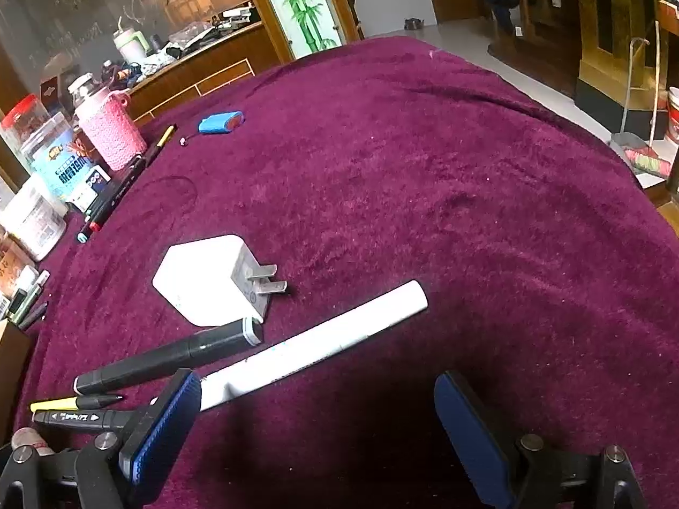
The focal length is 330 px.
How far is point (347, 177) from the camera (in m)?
0.230
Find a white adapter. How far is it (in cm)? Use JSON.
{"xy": [213, 281], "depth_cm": 14.4}
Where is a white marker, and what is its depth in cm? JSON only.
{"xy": [368, 319], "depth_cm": 13.9}
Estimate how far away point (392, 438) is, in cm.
11.4
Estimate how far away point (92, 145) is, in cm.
49.0
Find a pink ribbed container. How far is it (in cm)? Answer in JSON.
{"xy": [106, 123], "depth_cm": 40.2}
